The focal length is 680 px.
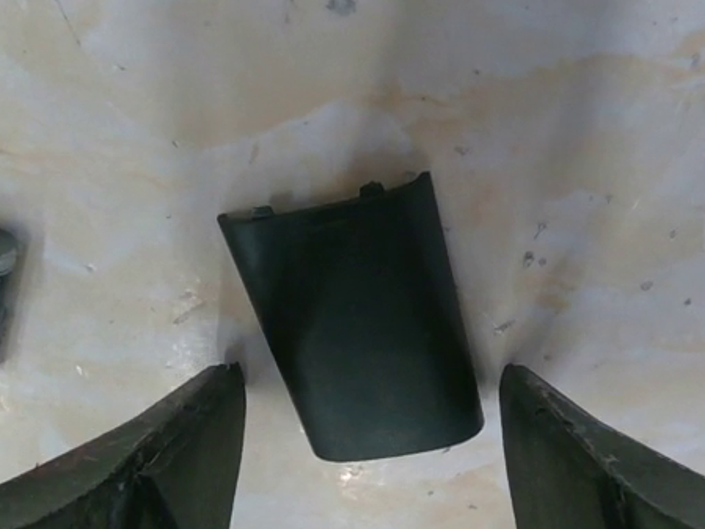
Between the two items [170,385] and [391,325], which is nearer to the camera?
[391,325]

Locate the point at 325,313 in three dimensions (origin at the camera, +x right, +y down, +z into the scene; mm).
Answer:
(-5, 9, 132)

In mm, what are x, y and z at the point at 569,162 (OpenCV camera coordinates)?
(38, -18, 117)

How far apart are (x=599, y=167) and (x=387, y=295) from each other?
0.146ft

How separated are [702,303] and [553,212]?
0.040 m

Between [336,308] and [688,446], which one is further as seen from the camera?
[688,446]

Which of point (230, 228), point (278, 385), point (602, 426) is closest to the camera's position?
point (602, 426)

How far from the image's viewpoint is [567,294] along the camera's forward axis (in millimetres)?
134

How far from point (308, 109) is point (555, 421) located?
64mm

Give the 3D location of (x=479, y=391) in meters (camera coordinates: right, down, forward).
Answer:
(0.029, 0.029, 0.152)

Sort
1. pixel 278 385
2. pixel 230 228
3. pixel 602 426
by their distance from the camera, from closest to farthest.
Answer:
1. pixel 602 426
2. pixel 230 228
3. pixel 278 385

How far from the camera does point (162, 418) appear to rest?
10.8 cm

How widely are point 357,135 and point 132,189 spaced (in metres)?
0.042

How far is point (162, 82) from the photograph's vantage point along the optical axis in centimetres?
11.3

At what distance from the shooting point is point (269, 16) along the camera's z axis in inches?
4.17

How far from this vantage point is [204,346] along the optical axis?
0.148m

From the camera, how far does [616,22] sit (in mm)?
103

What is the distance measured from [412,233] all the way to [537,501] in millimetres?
51

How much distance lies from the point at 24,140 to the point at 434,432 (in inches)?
3.88

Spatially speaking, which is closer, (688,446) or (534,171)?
(534,171)

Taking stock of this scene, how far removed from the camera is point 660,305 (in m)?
0.134

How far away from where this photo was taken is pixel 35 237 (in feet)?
0.437

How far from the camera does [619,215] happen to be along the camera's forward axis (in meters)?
0.123
